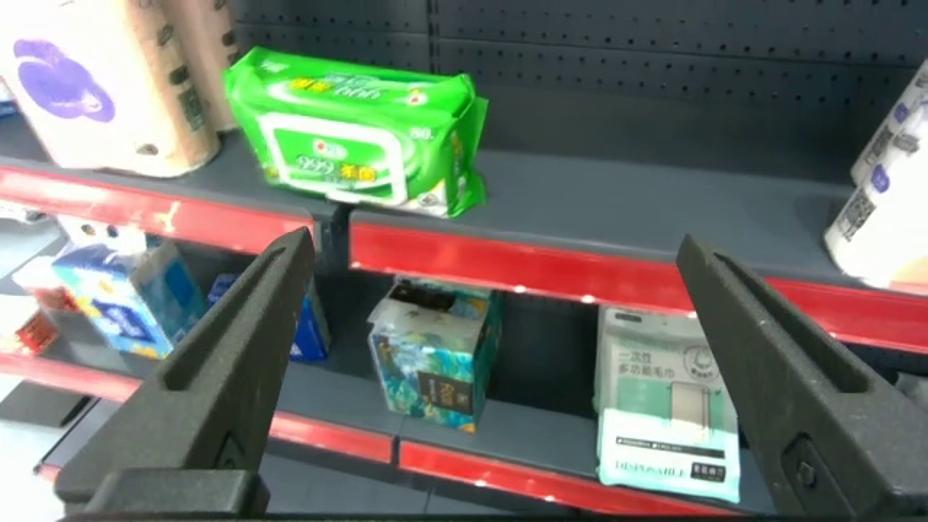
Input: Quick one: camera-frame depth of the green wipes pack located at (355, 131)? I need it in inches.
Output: Approx. 13.7 in
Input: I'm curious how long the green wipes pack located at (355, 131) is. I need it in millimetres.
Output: Approx. 191 mm
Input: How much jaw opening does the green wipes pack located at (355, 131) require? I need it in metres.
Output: Approx. 0.109 m
